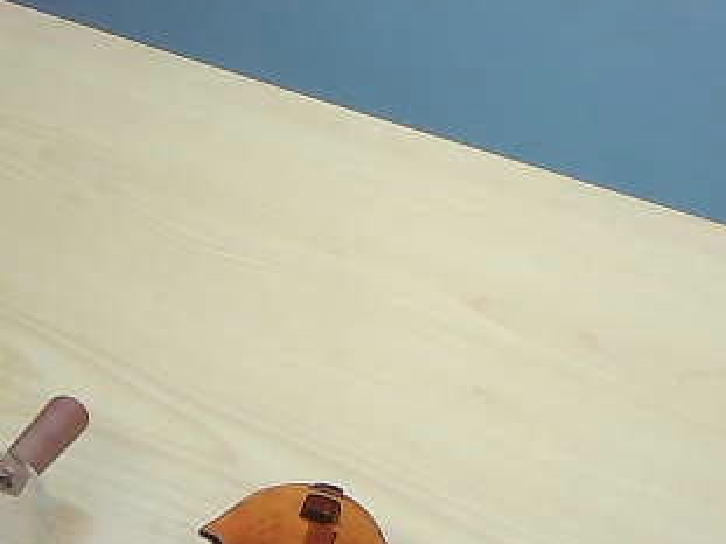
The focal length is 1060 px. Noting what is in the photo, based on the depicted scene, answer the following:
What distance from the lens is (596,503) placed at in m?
0.496

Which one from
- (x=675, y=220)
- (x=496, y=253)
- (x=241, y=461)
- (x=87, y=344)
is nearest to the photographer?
(x=241, y=461)

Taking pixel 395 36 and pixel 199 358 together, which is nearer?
pixel 199 358

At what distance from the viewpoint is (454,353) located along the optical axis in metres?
0.580

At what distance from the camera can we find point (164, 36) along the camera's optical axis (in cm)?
217.8

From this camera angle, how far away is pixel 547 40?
1853 millimetres

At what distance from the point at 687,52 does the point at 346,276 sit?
1.315 m

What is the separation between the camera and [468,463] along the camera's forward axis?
1.672 ft

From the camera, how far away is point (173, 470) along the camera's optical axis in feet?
1.591

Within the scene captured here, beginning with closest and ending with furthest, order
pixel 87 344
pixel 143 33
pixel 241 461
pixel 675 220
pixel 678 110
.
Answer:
1. pixel 241 461
2. pixel 87 344
3. pixel 675 220
4. pixel 678 110
5. pixel 143 33

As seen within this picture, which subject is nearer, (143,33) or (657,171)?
(657,171)

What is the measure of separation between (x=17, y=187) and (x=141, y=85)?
6.92 inches

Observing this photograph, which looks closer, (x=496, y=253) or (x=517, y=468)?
(x=517, y=468)

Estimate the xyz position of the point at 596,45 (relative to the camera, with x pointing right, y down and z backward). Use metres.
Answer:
(0.404, -0.392, -1.822)

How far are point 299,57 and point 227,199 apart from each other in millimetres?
1433

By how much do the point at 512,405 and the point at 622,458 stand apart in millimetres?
62

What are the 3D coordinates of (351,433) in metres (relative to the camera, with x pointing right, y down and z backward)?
(-0.006, 0.079, -0.518)

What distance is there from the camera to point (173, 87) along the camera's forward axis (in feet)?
2.691

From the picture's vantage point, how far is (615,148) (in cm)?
190.1

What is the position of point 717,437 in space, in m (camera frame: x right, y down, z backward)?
(0.185, 0.087, -0.545)

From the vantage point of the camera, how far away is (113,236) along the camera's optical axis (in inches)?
25.19

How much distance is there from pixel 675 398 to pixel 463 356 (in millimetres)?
118

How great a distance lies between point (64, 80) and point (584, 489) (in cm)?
50.9
